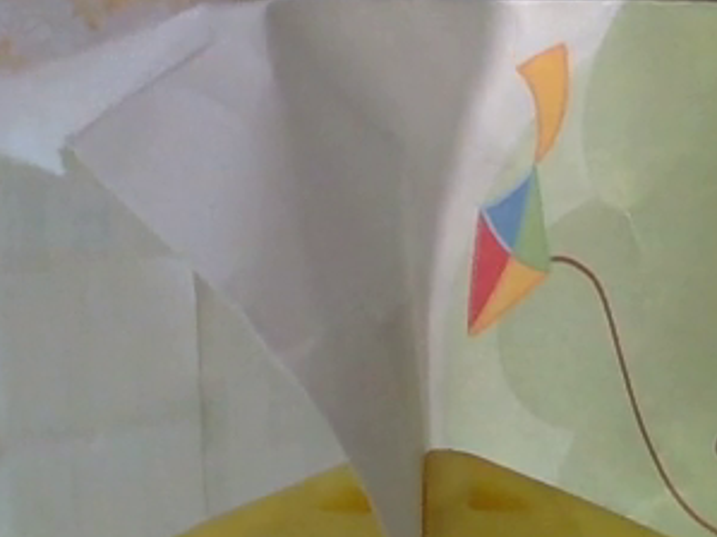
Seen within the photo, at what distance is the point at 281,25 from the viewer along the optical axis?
0.09m

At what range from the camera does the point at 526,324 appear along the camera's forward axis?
12.6 centimetres

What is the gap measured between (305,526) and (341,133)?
3.6 cm

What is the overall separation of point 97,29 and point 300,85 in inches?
26.05

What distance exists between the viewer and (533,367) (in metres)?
0.13

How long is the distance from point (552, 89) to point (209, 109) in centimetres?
5.6

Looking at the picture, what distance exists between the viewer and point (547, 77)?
0.12 meters

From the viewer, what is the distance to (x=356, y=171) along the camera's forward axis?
3.57 inches

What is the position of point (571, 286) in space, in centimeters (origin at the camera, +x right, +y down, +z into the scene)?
(2.9, 0.2, 12.9)

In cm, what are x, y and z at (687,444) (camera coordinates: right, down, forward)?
(4.9, 2.6, 14.0)

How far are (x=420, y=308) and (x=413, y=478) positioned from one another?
0.061 ft

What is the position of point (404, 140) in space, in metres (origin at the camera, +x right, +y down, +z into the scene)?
(0.005, -0.014, 0.098)

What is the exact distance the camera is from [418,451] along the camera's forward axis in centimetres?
8.7

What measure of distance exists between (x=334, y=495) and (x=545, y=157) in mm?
60

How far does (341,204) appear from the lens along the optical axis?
0.09m

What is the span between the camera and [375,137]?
9.4 cm

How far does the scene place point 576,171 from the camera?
12.7 centimetres
